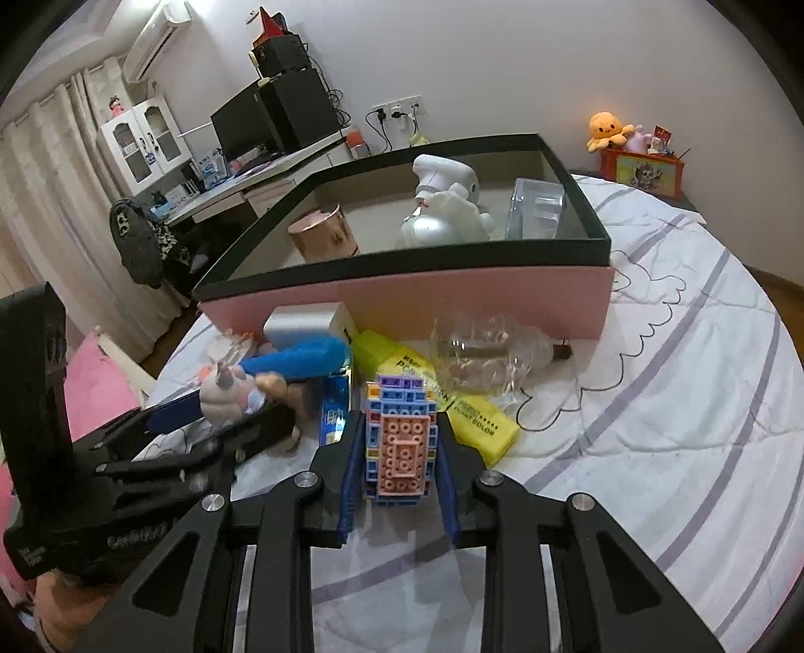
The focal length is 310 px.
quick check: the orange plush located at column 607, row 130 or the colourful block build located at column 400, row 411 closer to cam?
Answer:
The colourful block build.
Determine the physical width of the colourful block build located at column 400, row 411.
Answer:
~2.3cm.
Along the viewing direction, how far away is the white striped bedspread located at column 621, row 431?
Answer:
~10.4cm.
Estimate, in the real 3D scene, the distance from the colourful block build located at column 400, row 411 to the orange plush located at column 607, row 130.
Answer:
~120.2cm.
